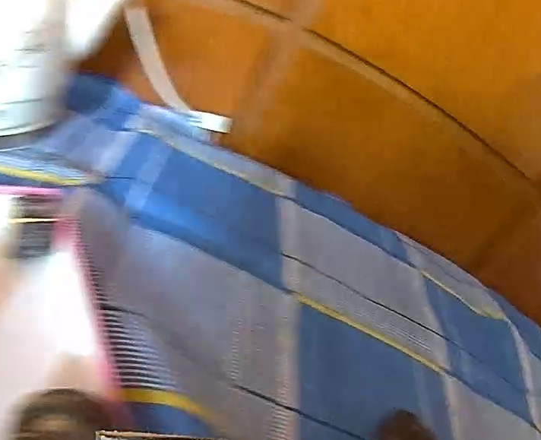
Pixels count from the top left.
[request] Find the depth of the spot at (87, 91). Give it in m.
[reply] about 0.478 m
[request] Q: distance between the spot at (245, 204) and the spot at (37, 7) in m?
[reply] about 0.248 m
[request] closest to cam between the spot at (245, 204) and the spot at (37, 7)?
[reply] the spot at (37, 7)
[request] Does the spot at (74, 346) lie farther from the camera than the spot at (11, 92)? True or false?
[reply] false
